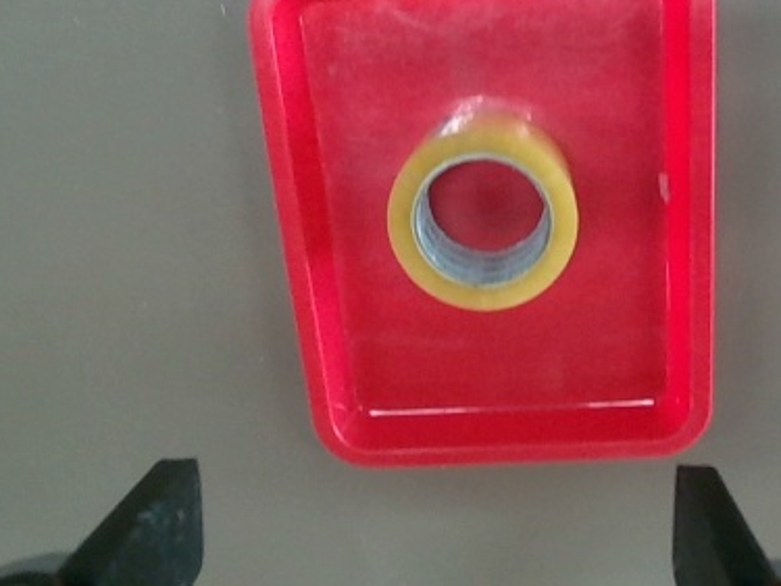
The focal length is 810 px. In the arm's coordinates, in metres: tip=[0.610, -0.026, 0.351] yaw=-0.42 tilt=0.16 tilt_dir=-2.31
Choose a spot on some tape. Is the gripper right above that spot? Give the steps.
Tape: pixel (463, 276)
Where the gripper would land: (501, 152)
Error right in the picture ≈ -0.024 m
Error up in the picture ≈ -0.081 m
Picture right, in the arm's axes = (cos(yaw), sin(yaw)) = (cos(-0.42), sin(-0.42)) = (0.913, -0.408)
Picture up, in the arm's axes = (-sin(yaw), cos(yaw)) = (0.408, 0.913)
Move = error right × picture right + error up × picture up = -0.024 × (0.913, -0.408) + (-0.081) × (0.408, 0.913) = (-0.055, -0.064) m
Goal = tip + move = (0.610, -0.026) + (-0.055, -0.064) = (0.555, -0.090) m
Length of the move = √((-0.055)² + (-0.064)²) = 0.084 m
Lined up (within 0.02 m)? 0.084 ≥ 0.02, so no
